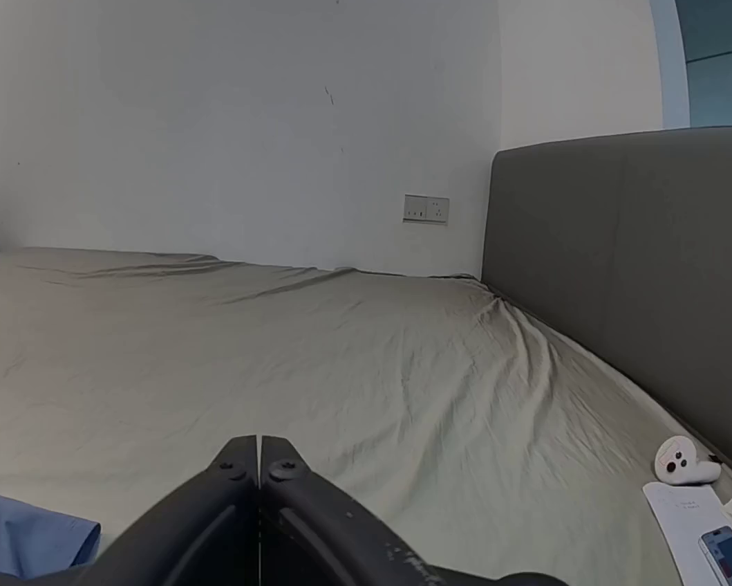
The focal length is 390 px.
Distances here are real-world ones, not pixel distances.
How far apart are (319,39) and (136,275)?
3.572 feet

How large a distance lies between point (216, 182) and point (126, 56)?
67.1 centimetres

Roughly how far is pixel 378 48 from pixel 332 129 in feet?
1.231

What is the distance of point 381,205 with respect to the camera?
1.465m

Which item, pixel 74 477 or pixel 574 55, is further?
pixel 574 55

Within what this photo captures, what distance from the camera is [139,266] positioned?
3.832 feet

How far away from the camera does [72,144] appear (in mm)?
1211

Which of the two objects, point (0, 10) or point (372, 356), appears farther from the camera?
point (0, 10)

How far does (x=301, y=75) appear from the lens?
1.294 m

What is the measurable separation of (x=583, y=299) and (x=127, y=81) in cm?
170.7

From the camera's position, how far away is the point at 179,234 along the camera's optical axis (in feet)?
4.549

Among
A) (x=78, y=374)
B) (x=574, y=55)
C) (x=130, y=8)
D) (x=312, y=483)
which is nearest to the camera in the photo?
(x=312, y=483)

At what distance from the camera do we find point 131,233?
1356 millimetres

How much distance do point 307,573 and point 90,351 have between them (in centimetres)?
70.6

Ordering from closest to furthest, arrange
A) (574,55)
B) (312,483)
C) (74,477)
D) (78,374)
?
(312,483)
(74,477)
(78,374)
(574,55)

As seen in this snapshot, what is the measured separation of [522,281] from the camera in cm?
121.0

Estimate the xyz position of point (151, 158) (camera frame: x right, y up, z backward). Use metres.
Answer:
(-0.808, 0.523, -1.289)

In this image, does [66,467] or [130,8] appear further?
[130,8]

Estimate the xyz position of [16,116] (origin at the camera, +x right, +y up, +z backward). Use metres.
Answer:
(-1.502, 0.792, -1.119)

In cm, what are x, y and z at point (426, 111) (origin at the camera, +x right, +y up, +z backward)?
(25.7, 67.4, -139.3)

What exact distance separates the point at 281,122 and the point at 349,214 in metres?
0.430

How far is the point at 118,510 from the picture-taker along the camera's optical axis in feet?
0.965

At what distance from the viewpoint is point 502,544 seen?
0.344 metres
